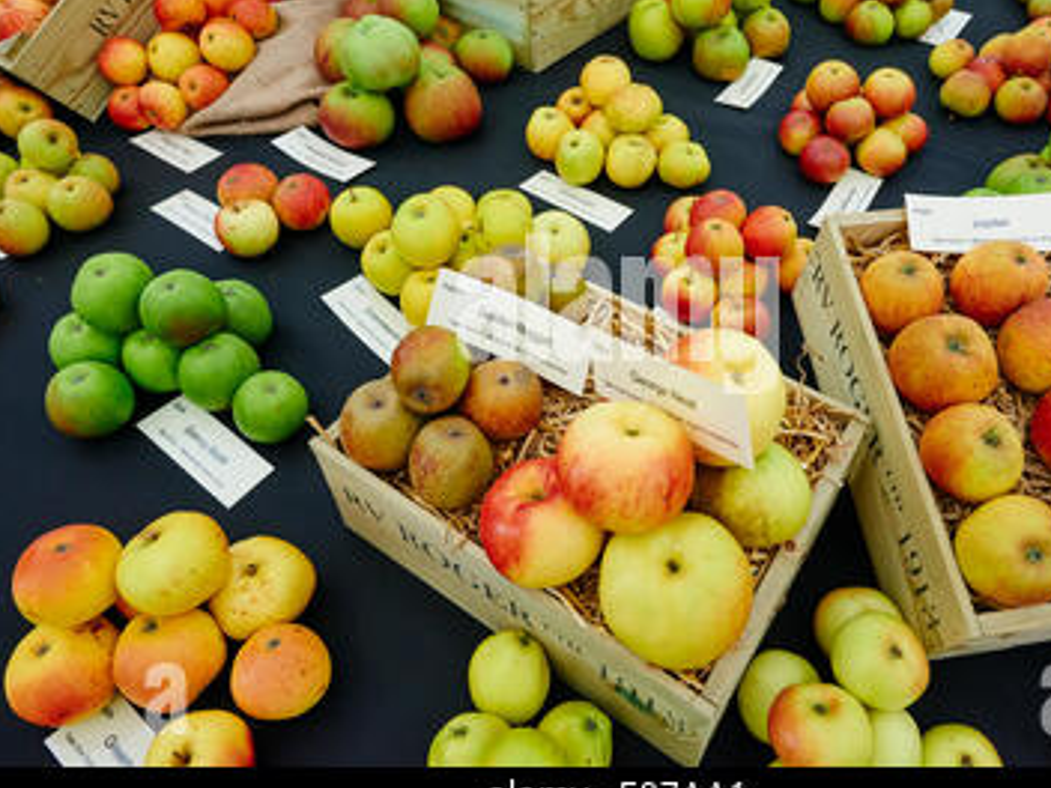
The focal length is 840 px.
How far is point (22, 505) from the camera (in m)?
0.700
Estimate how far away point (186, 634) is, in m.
0.555
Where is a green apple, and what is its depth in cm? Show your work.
Position in the image: (509, 676)
Opposite edges: (503, 631), (515, 723)
Size in pixels = √((515 - 503)² + (723 - 631)²) = 93 px
Actual size ≈ 6.1 cm
Distance = focal length × actual size / size in pixels = 840 × 6.1 / 93 = 55.1 cm
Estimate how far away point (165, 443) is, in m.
0.729
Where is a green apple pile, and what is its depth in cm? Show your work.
Position in the image: (852, 693)
Opposite edges: (750, 664), (998, 753)
Size in pixels = √((998 - 750)² + (753 - 664)²) = 263 px
Actual size ≈ 16.4 cm
Distance = focal length × actual size / size in pixels = 840 × 16.4 / 263 = 52.4 cm
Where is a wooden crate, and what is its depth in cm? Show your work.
Position in the image: (556, 613)
Opposite edges: (347, 523), (771, 613)
Size in pixels = √((771 - 347)² + (613 - 523)²) = 433 px
Actual size ≈ 28.4 cm
Distance = focal length × actual size / size in pixels = 840 × 28.4 / 433 = 55.1 cm
